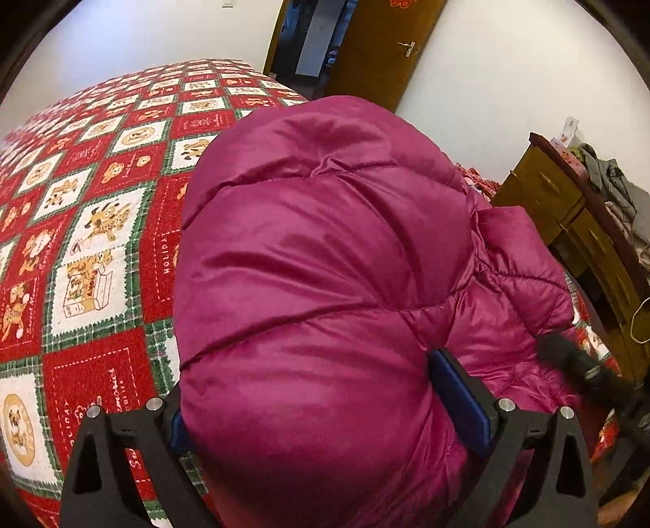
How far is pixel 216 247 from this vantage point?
83 mm

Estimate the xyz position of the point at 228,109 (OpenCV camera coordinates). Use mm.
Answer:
(-175, -303, 343)

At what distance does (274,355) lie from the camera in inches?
2.70

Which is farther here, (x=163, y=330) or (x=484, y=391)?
(x=163, y=330)

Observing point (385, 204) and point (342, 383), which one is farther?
point (385, 204)

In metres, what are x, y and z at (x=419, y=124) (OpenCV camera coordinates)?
(0.754, -1.277, 1.663)

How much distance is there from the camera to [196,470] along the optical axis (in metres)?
0.087

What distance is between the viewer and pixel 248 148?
0.337 ft

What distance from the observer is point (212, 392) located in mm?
63

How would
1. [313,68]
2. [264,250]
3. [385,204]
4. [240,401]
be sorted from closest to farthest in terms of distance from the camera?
[240,401] < [264,250] < [385,204] < [313,68]

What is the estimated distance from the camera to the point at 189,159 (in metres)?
0.232

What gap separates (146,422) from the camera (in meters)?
0.053

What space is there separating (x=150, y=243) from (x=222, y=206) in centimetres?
11.5

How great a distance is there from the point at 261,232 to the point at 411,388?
0.079m

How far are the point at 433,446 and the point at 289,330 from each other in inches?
2.84

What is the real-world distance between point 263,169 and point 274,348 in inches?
2.93

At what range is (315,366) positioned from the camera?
2.71 inches
